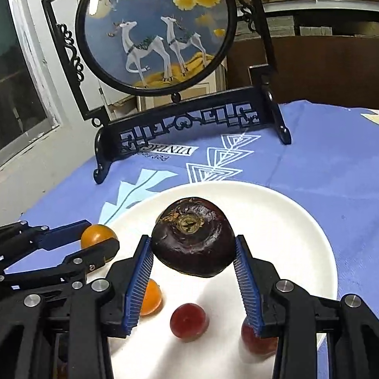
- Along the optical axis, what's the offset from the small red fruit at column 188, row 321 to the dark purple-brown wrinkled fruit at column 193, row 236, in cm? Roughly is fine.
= -5
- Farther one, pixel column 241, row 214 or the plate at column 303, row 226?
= pixel column 241, row 214
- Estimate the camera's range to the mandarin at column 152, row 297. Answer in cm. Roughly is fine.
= 19
